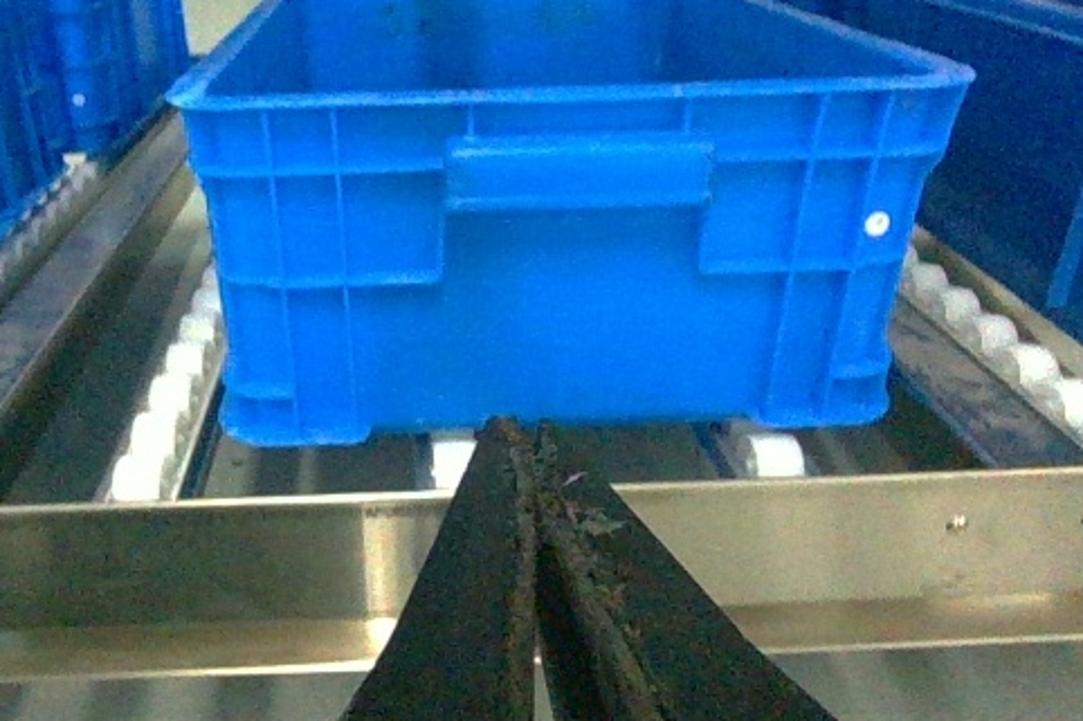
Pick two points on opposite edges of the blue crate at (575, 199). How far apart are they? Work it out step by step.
True span ≈ 29.1 cm
Opposite edges: (209, 213), (919, 186)
Span in the image = sqrt((919 - 209)^2 + (213 - 186)^2) = 711 px
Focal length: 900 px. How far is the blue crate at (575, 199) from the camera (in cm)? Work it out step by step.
Depth = focal length * true span / span in the image = 900 * 29.1 / 711 = 36.8 cm
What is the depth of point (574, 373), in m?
0.395
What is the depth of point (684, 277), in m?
0.378
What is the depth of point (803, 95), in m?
0.348
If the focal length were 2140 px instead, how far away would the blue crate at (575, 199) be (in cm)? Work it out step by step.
Depth = focal length * true span / span in the image = 2140 * 29.1 / 711 = 87.6 cm
